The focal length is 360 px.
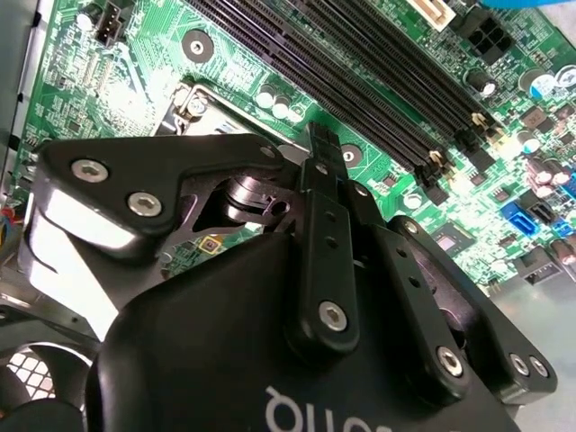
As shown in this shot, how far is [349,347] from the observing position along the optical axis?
0.218 ft

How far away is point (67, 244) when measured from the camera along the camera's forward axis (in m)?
0.071

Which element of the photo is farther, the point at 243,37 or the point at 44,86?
the point at 44,86

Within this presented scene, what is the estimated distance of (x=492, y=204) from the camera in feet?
0.544

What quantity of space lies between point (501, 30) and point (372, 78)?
43 millimetres

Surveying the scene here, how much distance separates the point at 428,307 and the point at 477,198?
100mm

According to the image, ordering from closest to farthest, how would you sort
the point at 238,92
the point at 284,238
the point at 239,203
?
the point at 284,238, the point at 239,203, the point at 238,92

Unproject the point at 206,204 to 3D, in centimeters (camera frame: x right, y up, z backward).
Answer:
(-2.6, 0.3, -11.6)

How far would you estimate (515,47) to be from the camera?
0.402 feet

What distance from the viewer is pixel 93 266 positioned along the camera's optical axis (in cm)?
7.0

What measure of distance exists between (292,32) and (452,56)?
58 mm

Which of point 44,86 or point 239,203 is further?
point 44,86

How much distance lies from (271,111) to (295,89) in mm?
13

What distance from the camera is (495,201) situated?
164mm

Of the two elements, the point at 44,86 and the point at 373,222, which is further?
the point at 44,86

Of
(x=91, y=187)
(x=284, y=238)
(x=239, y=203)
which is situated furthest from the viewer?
(x=239, y=203)

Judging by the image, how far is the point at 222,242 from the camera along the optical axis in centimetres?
20.6

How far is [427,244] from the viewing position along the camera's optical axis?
0.409ft

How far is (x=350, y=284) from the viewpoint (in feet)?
0.265

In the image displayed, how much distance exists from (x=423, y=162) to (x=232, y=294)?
0.357ft

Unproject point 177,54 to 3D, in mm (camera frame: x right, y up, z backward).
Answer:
(-41, 61, -135)

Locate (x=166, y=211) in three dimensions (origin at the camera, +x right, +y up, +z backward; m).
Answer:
(-0.026, 0.001, -0.076)
